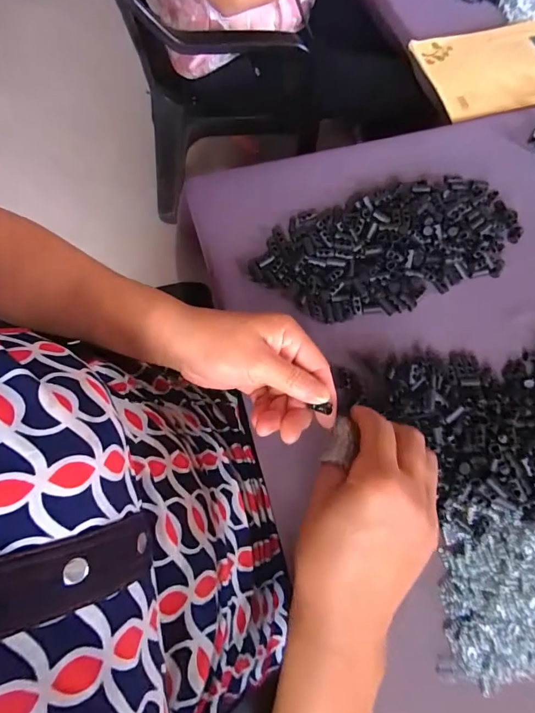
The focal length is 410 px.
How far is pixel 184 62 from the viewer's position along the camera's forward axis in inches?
24.50

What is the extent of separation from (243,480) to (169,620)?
0.129 meters

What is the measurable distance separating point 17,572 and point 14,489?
3.3cm

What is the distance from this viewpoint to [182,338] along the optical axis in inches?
11.31

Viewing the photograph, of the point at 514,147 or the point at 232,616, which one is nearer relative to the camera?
the point at 232,616

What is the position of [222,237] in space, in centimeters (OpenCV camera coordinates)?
(-4.6, -12.2, 39.6)

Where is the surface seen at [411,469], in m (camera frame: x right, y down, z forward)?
(0.085, 0.064, 0.261)

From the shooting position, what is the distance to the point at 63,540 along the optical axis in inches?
7.73

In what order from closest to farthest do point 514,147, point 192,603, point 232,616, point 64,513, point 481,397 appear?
1. point 64,513
2. point 192,603
3. point 232,616
4. point 481,397
5. point 514,147

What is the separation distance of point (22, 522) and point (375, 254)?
0.338 meters

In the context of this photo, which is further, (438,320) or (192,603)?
(438,320)

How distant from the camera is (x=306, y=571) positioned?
255mm

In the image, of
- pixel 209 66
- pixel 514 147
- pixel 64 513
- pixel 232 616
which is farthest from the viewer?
pixel 209 66

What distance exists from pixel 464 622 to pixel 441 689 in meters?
0.054

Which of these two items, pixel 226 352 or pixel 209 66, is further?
pixel 209 66

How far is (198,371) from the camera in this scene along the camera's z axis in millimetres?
299

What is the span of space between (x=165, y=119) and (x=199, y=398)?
636 mm

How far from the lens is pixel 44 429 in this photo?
0.653 feet

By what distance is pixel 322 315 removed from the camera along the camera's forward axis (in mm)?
388

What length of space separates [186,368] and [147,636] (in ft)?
0.503

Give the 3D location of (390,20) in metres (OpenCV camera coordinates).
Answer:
(0.198, -0.546, 0.603)

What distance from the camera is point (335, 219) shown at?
407 mm

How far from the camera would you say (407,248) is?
39.1cm
